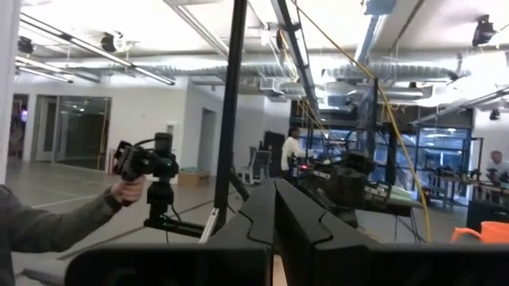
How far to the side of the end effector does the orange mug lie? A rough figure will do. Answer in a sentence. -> Centering the tool tip on the orange mug calls for a sideways translation of 32 centimetres right.
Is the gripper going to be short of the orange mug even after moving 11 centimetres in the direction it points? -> yes
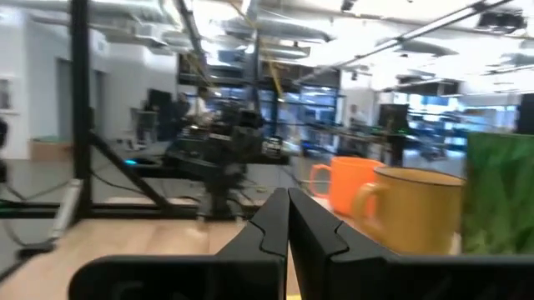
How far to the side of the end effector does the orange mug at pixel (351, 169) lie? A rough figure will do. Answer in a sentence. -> Centering the tool tip on the orange mug at pixel (351, 169) calls for a sideways translation of 13 centimetres right.
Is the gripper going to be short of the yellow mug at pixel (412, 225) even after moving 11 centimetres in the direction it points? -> yes
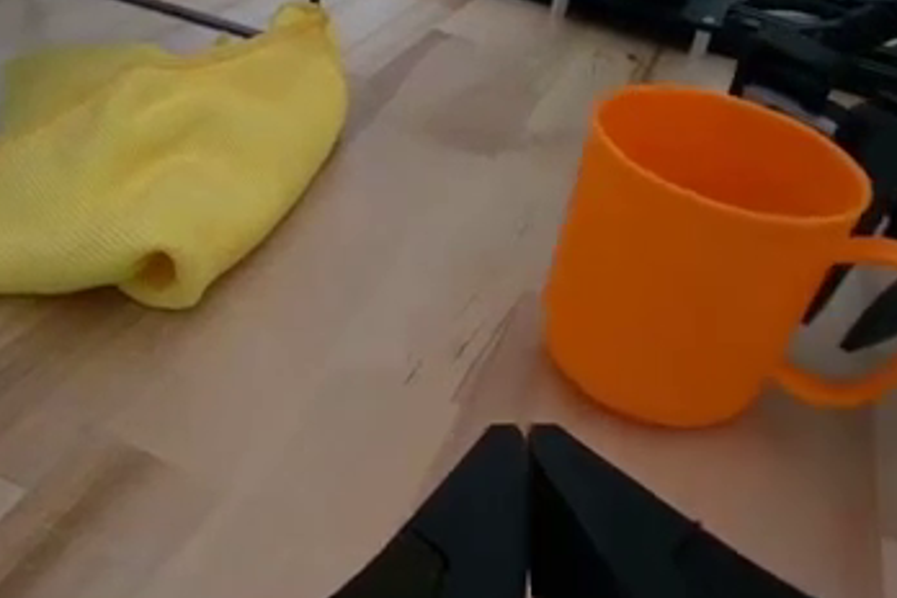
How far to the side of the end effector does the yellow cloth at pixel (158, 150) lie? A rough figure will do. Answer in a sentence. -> Centering the tool tip on the yellow cloth calls for a sideways translation of 12 centimetres left.
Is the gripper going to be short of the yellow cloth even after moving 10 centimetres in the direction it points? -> yes
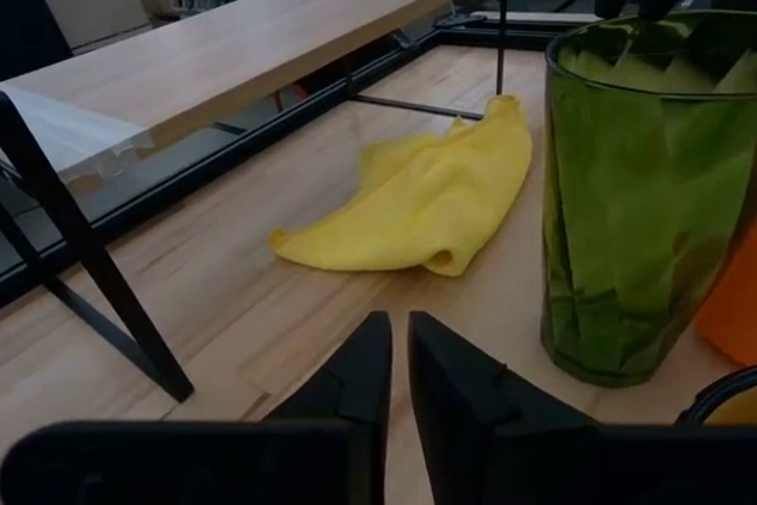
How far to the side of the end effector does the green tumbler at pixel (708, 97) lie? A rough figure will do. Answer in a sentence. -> Centering the tool tip on the green tumbler calls for a sideways translation of 9 centimetres right.
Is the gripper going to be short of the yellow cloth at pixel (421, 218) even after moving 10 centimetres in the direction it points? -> yes
